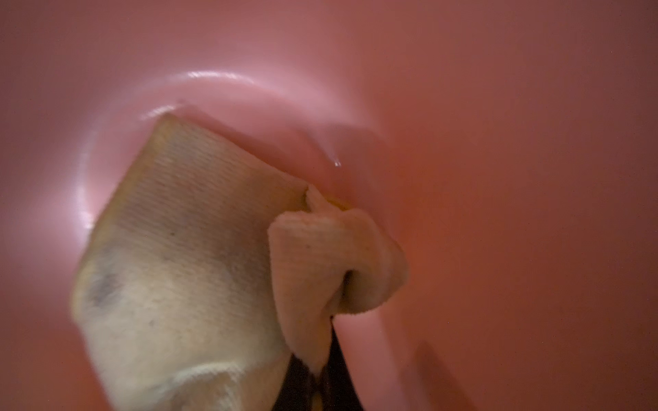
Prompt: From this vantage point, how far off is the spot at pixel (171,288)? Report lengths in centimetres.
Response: approx. 8.7 centimeters

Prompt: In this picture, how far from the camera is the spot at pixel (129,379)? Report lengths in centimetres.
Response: approx. 8.9 centimeters

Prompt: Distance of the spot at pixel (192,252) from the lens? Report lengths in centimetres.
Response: approx. 9.0 centimeters

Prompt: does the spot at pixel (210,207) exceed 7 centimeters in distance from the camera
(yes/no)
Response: yes

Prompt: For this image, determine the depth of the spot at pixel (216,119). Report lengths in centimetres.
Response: approx. 9.4 centimeters

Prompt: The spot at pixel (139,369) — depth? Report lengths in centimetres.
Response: approx. 8.8 centimeters

